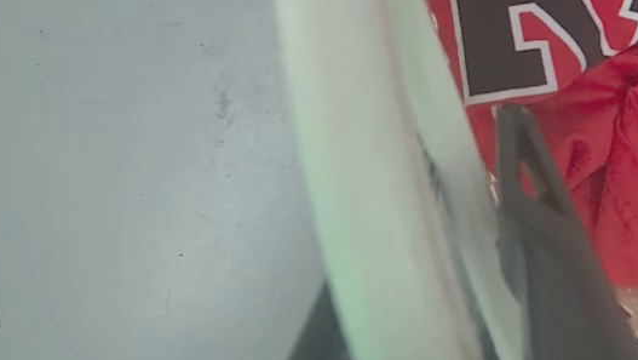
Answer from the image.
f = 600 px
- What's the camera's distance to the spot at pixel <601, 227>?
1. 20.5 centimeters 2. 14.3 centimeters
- 1
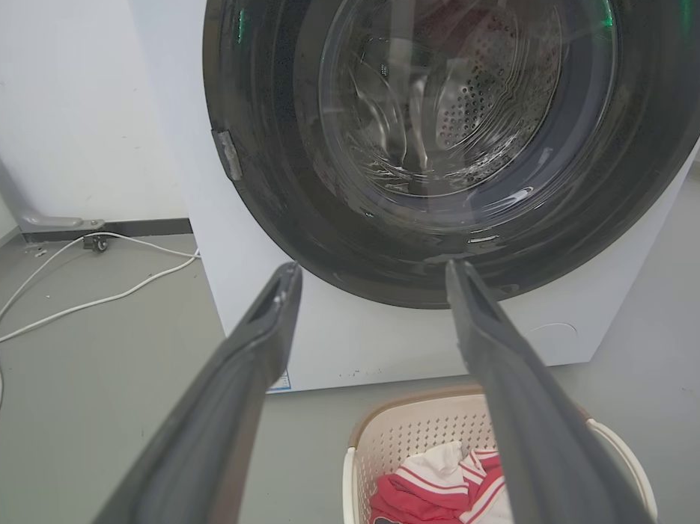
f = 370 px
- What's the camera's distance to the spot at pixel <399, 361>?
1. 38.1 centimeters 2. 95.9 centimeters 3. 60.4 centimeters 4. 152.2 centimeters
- 3
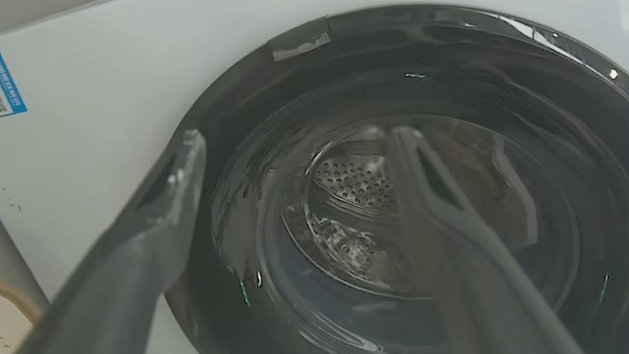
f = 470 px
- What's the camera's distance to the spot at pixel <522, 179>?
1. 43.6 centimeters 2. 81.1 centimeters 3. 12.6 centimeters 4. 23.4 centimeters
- 1
